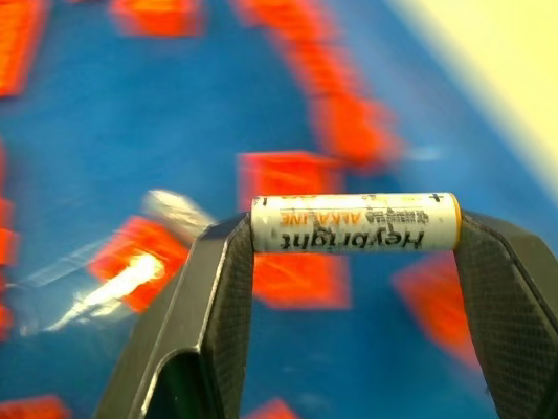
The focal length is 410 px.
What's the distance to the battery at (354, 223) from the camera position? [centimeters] 9.4
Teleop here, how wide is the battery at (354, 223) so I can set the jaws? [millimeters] 13
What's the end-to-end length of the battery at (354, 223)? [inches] 1.9
